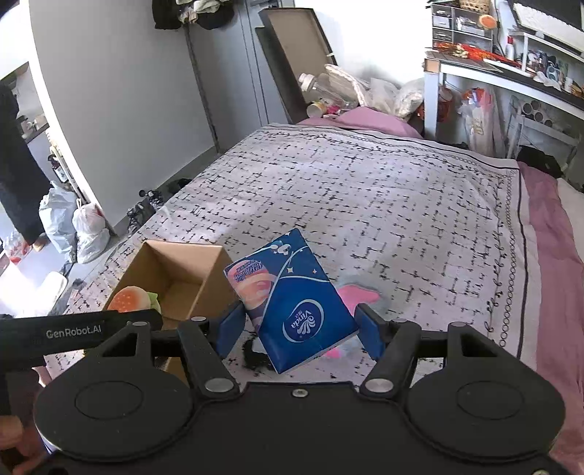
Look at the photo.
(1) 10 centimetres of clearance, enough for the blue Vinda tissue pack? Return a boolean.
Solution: True
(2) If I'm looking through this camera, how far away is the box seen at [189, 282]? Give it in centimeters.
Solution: 41.1 centimetres
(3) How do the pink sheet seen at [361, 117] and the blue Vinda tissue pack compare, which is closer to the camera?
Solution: The blue Vinda tissue pack
